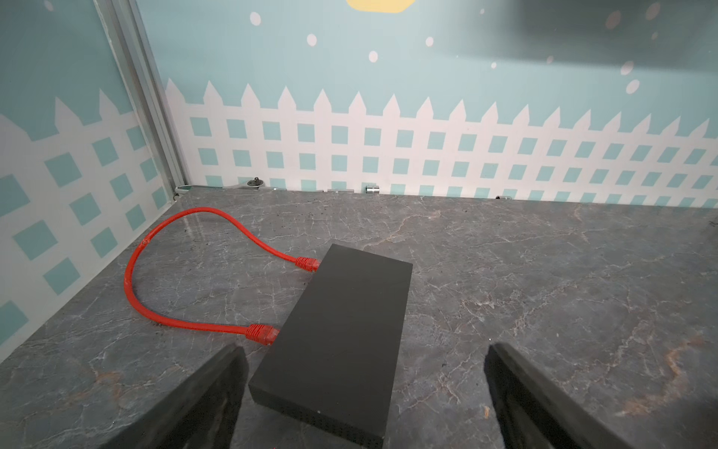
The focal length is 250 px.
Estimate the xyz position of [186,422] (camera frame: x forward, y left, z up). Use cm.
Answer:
(6.6, 4.6, -5.1)

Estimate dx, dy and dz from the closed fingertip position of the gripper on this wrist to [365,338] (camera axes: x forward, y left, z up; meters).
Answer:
(0.118, -0.004, -0.044)

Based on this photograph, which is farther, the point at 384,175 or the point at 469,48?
the point at 384,175

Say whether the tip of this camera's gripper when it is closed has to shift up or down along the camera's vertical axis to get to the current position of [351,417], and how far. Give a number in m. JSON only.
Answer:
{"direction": "down", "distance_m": 0.074}

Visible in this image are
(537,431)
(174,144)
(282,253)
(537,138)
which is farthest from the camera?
(537,138)

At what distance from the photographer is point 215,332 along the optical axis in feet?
0.782

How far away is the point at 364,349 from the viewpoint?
205 mm

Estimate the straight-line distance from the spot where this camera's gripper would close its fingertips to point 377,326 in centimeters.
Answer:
13.5

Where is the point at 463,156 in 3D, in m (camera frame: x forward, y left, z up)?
(0.490, -0.201, 0.115)

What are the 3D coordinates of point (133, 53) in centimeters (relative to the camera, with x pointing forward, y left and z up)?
(36.4, 33.1, 22.5)

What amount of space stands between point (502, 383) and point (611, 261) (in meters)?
0.406

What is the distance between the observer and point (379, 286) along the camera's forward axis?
0.261m

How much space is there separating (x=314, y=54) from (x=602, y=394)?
19.87 inches

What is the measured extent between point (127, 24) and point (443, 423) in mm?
576

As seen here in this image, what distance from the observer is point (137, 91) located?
0.384 m

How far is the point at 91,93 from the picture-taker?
33.0 cm

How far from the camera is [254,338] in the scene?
225mm

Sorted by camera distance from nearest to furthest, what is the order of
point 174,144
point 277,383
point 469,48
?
point 277,383
point 469,48
point 174,144

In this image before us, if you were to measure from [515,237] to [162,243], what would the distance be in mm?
508

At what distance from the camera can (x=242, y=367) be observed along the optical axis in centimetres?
9.5

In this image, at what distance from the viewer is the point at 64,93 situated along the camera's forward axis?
0.299 metres

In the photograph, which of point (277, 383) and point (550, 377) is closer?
point (277, 383)

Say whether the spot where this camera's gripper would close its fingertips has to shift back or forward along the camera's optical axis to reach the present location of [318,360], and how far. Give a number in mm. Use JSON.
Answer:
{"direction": "forward", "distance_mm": 101}

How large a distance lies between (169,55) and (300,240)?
33.7cm

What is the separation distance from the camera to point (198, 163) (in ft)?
1.551

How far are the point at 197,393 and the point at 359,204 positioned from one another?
0.376m

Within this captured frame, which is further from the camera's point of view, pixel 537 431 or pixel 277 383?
pixel 277 383
